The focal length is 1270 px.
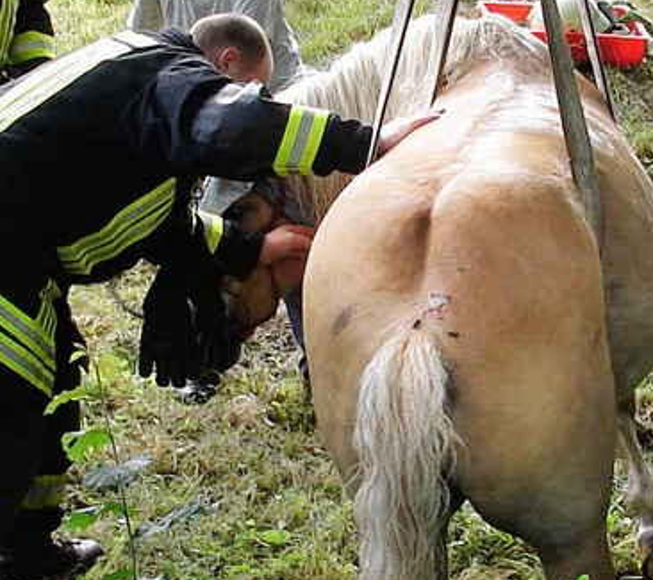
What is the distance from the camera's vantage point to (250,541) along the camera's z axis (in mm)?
3486

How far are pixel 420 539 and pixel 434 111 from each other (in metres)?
1.00

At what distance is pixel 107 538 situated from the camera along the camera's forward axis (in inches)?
138

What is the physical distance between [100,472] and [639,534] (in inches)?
63.7

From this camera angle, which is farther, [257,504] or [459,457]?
[257,504]

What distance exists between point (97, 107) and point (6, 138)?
0.21 metres

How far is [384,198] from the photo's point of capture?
2364mm

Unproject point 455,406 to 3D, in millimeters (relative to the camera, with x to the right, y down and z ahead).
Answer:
(214, 192, 2125)

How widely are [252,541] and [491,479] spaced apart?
1.46 metres

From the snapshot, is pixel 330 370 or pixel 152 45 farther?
pixel 152 45

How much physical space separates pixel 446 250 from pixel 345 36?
4079 mm

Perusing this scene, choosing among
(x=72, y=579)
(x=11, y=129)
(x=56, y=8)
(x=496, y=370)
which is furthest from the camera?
(x=56, y=8)

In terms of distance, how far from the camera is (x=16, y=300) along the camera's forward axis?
9.13 ft

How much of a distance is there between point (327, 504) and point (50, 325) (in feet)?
3.72

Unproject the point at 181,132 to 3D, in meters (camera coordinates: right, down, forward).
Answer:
(-0.30, -0.32, 2.58)

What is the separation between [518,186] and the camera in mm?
2297

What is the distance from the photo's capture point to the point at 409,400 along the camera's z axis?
2.09 meters

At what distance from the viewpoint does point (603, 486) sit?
225cm

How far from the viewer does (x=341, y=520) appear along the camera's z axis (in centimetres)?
354

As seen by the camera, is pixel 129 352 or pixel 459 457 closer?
pixel 459 457

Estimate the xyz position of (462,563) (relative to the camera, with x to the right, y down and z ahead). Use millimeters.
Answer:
(363, 728, 3420)

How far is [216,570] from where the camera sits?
11.1 feet

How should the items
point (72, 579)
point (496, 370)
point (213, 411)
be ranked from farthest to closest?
1. point (213, 411)
2. point (72, 579)
3. point (496, 370)
